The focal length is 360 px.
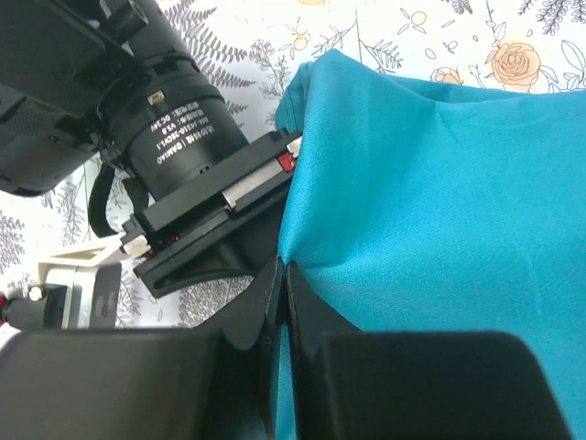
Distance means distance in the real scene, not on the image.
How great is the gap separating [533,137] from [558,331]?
95 millimetres

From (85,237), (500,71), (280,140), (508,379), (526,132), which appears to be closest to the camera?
(508,379)

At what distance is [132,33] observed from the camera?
0.158 metres

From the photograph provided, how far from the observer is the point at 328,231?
16.2 cm

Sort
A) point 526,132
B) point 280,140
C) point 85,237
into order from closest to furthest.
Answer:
point 280,140, point 526,132, point 85,237

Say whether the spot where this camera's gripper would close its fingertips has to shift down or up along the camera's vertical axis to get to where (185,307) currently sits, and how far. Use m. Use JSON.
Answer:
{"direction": "down", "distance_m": 0.039}

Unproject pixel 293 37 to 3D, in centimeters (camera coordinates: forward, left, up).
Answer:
(24.3, -0.5, 12.7)

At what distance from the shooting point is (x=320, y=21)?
0.240m

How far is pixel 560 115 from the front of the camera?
0.180m

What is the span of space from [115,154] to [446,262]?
0.540ft

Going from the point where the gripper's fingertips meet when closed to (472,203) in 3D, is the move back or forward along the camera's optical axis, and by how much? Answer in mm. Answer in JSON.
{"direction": "forward", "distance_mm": 27}

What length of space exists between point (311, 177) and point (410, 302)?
0.242 ft

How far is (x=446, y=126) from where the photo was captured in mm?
198

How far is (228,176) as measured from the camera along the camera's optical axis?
154 millimetres

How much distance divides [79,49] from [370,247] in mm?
142

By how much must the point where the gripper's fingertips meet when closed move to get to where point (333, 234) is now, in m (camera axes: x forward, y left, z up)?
(0.014, -0.023, 0.013)

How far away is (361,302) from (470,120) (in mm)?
119

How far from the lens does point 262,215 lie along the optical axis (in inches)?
6.63

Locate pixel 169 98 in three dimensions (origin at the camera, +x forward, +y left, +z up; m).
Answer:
(0.161, 0.052, 0.056)

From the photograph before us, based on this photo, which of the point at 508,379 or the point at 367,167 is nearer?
the point at 508,379

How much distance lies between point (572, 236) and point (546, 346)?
0.171ft

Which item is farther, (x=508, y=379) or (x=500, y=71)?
(x=500, y=71)

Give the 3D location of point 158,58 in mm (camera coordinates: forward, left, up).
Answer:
(163, 58, 76)

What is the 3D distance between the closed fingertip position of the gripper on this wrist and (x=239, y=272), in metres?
0.025

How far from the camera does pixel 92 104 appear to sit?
0.152 metres

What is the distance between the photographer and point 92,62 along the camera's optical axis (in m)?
0.137

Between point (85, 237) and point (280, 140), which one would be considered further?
point (85, 237)
